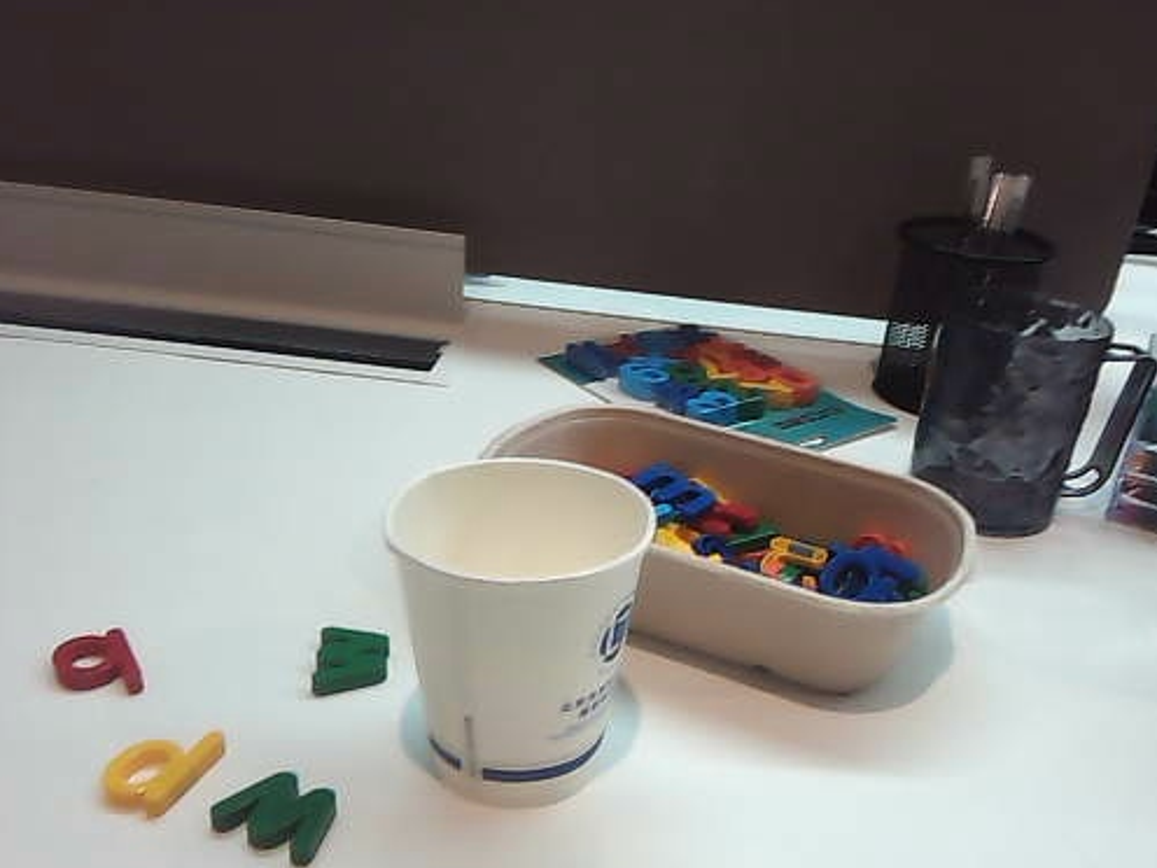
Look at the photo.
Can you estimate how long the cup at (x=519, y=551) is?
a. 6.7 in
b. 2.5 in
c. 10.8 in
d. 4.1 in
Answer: d. 4.1 in
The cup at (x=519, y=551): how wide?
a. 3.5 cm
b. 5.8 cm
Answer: b. 5.8 cm
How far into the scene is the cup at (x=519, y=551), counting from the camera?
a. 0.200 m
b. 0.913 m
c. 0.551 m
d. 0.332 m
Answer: d. 0.332 m
